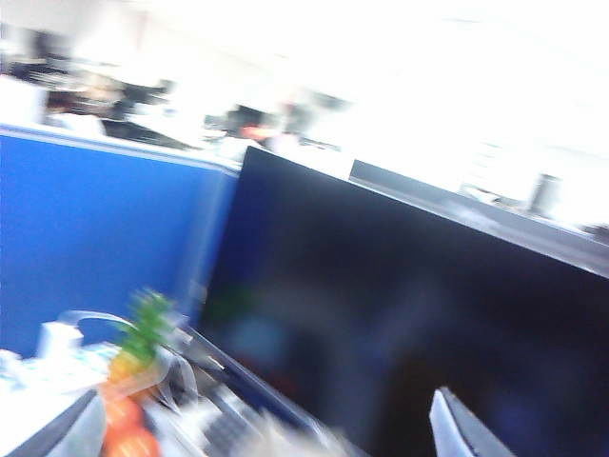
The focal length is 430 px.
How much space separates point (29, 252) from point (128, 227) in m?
0.180

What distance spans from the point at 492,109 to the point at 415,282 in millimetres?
4046

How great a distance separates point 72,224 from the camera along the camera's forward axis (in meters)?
0.785

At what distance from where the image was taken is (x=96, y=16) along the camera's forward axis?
455.2 centimetres

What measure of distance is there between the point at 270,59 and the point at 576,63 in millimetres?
3043

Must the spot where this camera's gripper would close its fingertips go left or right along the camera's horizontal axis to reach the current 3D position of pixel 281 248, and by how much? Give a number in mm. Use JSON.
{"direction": "left", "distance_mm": 35}

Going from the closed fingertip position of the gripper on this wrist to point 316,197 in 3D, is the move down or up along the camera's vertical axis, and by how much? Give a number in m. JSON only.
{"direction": "up", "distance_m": 0.080}

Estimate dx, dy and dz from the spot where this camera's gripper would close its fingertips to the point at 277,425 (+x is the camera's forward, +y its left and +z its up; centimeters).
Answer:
(70.1, 5.1, -32.6)

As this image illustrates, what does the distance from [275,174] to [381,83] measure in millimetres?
4241

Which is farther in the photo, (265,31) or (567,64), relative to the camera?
(265,31)

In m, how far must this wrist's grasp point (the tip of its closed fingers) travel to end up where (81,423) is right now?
0.037

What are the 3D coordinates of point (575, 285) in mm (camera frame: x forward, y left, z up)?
(444, -271, -59)

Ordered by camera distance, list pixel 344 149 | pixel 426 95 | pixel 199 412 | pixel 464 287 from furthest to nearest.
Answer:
pixel 344 149, pixel 426 95, pixel 199 412, pixel 464 287

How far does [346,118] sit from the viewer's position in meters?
4.732

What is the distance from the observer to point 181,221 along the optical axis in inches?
38.49

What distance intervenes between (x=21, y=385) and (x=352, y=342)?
22.59 inches

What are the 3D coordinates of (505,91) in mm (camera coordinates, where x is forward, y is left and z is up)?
(4013, -1806, 1248)

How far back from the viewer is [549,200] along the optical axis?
12.621 feet

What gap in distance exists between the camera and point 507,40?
13.098ft

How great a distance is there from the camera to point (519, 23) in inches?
155.06

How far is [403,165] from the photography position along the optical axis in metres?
4.468

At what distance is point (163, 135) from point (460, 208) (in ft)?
13.149

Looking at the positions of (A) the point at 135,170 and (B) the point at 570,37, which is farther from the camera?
(B) the point at 570,37

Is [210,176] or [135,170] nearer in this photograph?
[135,170]

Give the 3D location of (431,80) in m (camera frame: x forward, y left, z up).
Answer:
(4.340, -1.214, 1.465)

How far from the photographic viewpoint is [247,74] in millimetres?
5021

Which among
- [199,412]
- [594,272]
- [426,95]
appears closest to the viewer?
[594,272]
